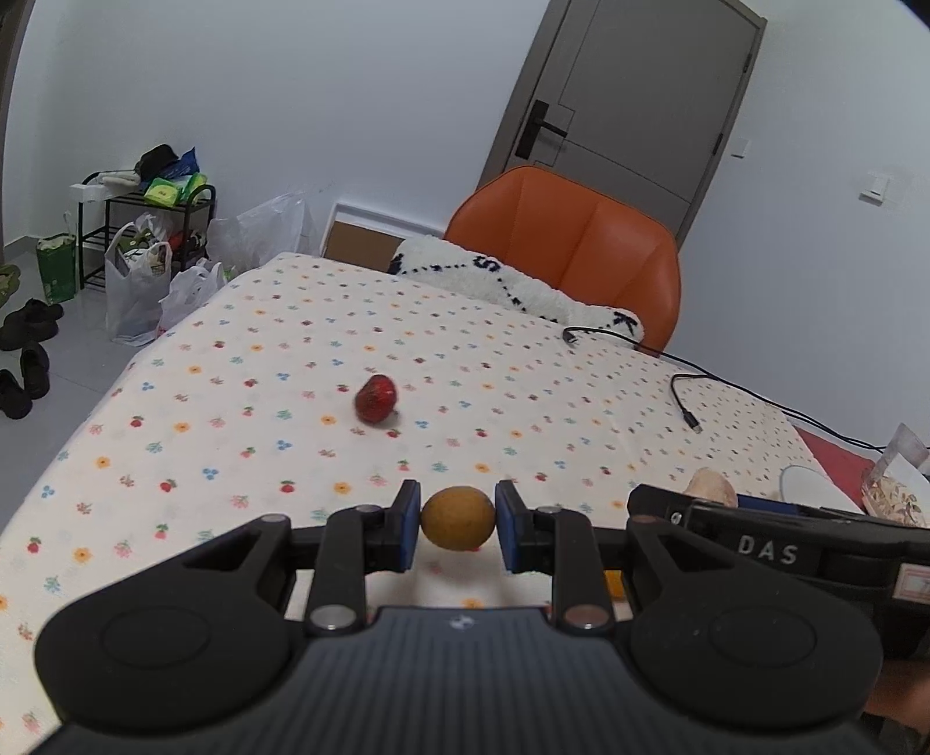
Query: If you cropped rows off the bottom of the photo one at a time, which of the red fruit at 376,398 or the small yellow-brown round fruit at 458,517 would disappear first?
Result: The small yellow-brown round fruit
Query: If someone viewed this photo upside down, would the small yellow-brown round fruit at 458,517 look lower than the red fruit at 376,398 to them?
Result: No
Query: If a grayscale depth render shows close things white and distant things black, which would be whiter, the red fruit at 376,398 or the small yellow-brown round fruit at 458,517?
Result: The small yellow-brown round fruit
